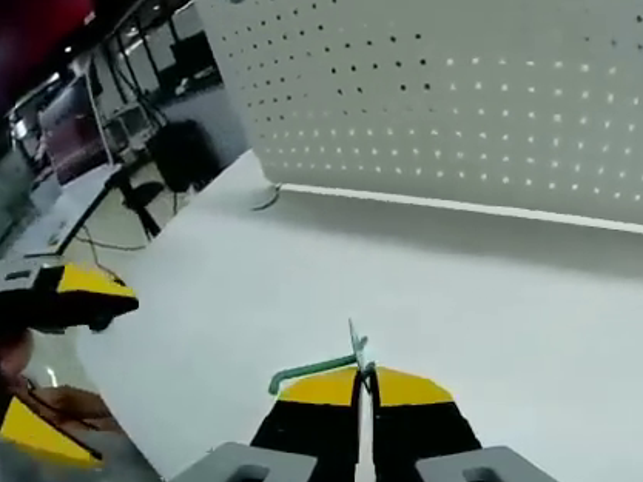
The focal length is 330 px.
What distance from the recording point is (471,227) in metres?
0.338

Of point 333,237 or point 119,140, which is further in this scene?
point 119,140

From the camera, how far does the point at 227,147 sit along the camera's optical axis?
241.2 cm

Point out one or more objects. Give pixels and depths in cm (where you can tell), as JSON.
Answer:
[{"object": "green hook", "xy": [315, 368]}, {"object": "white pegboard mounting plate", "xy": [517, 66], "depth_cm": 21.5}, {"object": "white table", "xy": [546, 299], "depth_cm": 24.2}]

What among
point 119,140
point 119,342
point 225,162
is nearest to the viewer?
point 119,342

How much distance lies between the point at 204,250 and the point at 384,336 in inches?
12.43

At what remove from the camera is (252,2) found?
30.3 cm

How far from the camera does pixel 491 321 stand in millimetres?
252

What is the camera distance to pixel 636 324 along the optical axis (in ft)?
0.585

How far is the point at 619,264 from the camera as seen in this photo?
225mm

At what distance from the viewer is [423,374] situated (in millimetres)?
242

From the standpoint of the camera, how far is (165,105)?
2446 millimetres

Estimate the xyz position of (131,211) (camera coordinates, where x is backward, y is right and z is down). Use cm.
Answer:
(-285.0, -190.2, -25.2)

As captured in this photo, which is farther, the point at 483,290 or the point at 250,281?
the point at 250,281

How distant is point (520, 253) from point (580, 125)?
0.145 m

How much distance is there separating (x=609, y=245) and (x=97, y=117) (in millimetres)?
906

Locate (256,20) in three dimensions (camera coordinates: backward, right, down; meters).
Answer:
(-0.321, -0.087, -0.260)

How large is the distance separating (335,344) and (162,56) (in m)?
5.703
